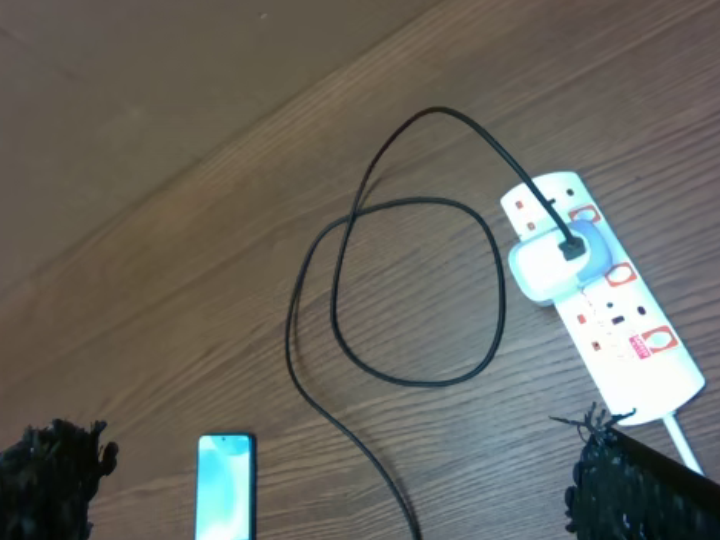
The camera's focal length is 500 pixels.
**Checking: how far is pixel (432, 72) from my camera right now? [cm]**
~53.8 cm

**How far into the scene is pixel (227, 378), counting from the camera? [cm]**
~56.0 cm

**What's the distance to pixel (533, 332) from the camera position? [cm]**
~42.9 cm

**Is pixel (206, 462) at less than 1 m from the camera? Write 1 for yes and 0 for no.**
1

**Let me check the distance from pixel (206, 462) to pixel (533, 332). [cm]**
~36.7 cm

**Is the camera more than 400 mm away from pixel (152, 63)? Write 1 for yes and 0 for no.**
1

